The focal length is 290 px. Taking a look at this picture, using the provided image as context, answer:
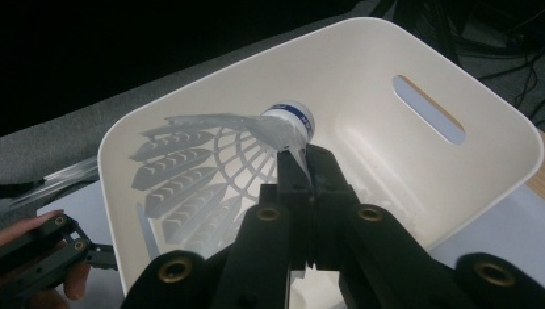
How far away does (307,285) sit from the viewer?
268mm

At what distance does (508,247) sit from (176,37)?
47.16 inches

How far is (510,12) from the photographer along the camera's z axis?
1.168 m

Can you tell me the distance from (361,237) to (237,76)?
203 millimetres

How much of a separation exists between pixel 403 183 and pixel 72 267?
0.987 ft

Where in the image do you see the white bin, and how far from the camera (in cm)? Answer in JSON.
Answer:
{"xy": [515, 136], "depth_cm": 18.5}

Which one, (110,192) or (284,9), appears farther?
(284,9)

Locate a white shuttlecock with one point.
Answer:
(221, 162)

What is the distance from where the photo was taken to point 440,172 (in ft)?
0.861

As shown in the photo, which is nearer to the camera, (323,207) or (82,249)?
(323,207)

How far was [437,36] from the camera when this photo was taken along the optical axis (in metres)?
1.234

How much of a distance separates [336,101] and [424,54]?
115 mm

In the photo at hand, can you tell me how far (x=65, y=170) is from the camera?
1.174 metres

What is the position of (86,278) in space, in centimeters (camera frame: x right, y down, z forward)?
(-12.8, 8.5, 19.5)

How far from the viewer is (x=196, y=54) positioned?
124.0 cm

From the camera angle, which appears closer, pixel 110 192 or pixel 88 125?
pixel 110 192

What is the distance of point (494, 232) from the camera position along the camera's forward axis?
0.283m

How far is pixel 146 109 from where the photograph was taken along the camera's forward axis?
0.217 m

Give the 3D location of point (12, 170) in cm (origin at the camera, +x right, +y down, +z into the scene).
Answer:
(-111.5, 6.8, 122.1)
